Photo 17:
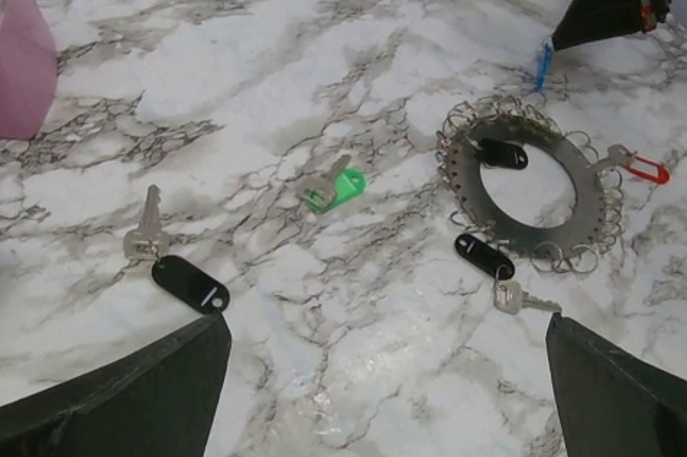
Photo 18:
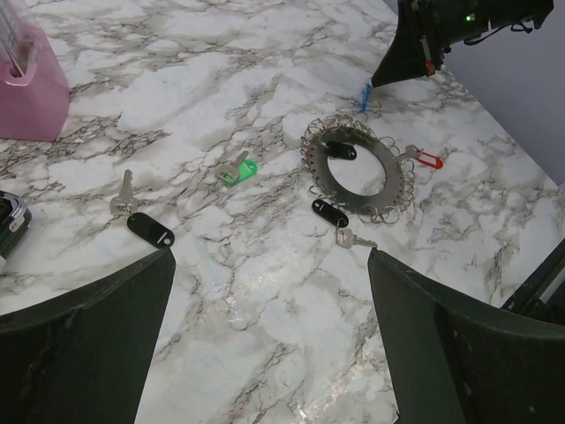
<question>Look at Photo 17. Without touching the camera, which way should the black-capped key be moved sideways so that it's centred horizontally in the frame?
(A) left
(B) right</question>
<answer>(B) right</answer>
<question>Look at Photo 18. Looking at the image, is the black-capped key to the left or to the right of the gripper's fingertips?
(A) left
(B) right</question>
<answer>(A) left</answer>
